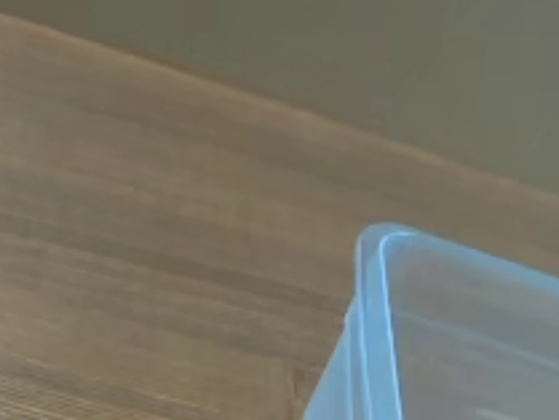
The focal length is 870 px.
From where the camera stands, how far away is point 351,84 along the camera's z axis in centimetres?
62.3

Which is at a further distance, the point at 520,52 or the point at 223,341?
the point at 520,52

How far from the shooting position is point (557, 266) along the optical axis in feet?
1.872

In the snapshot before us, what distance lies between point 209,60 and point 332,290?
22.8 cm

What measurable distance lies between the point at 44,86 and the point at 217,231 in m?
0.154

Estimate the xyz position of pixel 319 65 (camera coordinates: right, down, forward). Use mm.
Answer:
(27, -102, 615)

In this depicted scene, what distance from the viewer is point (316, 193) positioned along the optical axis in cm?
53.7

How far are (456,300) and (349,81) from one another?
310 millimetres

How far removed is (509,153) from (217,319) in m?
0.336

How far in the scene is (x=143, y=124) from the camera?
1.735 feet

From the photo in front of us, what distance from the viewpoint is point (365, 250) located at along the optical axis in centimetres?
30.0

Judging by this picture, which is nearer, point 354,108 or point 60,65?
point 60,65

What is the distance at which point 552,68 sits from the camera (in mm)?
619

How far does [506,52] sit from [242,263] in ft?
0.915

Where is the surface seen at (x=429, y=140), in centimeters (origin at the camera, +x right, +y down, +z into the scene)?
(10.9, -5.2, 64.8)

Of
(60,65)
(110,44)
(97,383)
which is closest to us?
(97,383)

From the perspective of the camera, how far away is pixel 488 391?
36.1cm

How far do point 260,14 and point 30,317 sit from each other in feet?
1.021

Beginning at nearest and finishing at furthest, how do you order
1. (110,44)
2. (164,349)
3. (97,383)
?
(97,383) → (164,349) → (110,44)

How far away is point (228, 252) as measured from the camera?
448 mm

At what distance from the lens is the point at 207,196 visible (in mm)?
486

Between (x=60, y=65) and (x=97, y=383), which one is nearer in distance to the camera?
(x=97, y=383)

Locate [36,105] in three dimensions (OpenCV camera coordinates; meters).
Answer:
(-0.143, -0.061, 0.500)
